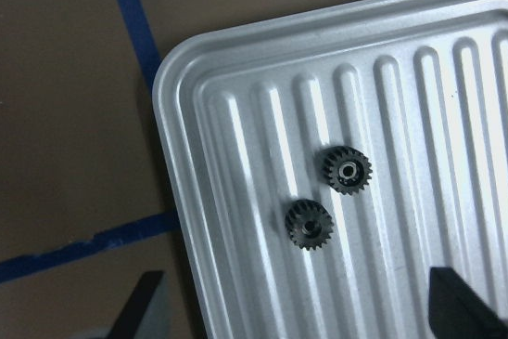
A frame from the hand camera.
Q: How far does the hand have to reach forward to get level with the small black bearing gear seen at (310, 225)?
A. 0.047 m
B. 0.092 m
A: A.
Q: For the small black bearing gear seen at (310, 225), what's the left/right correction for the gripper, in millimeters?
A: 10 mm right
